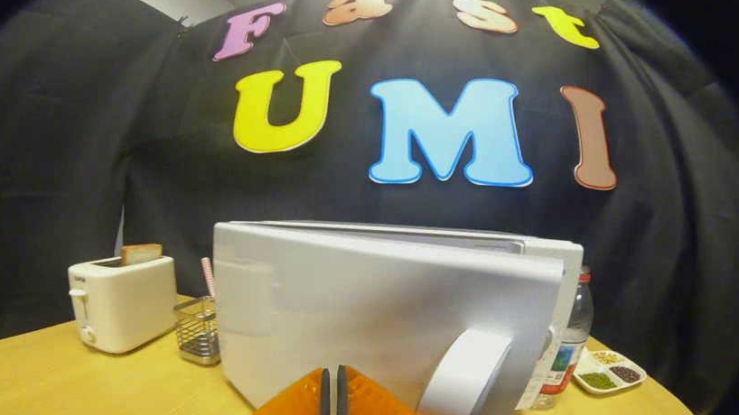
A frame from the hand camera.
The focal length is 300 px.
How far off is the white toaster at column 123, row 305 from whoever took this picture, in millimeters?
315 millimeters
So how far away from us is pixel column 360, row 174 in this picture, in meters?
0.639 meters
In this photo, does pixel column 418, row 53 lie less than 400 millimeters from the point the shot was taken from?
No
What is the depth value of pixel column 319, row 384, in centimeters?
10.8 centimeters
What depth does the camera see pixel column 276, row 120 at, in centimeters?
69.6 centimeters
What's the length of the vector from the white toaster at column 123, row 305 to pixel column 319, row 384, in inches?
16.5 inches
